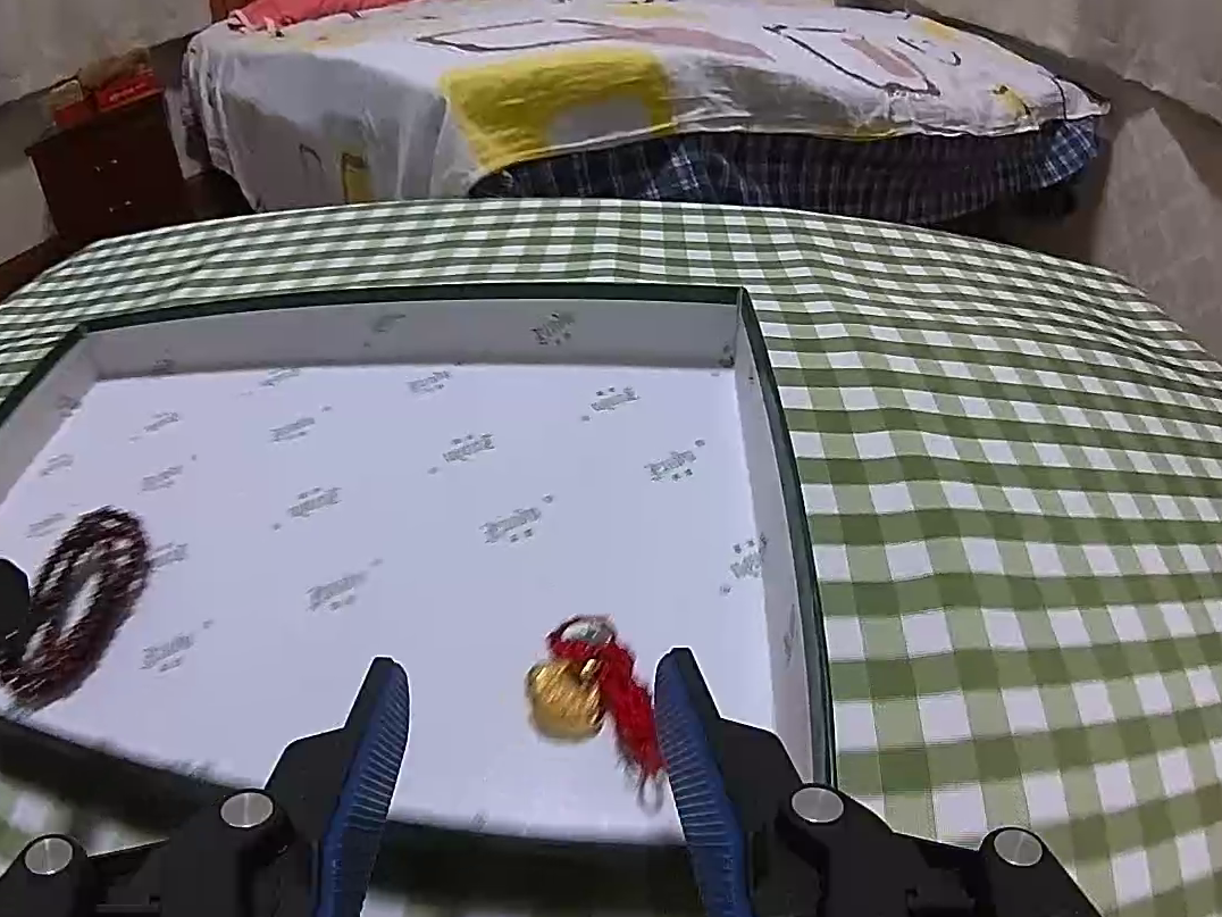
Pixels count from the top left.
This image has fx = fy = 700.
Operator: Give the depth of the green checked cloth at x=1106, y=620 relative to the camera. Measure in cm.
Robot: 17.5 centimetres
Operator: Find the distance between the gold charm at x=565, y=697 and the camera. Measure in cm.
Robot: 17.3 centimetres
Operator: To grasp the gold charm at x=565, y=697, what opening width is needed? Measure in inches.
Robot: 0.7 inches
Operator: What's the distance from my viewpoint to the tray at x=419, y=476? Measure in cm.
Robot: 24.8 centimetres
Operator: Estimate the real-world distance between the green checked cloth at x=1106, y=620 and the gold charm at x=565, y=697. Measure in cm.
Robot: 18.8 centimetres
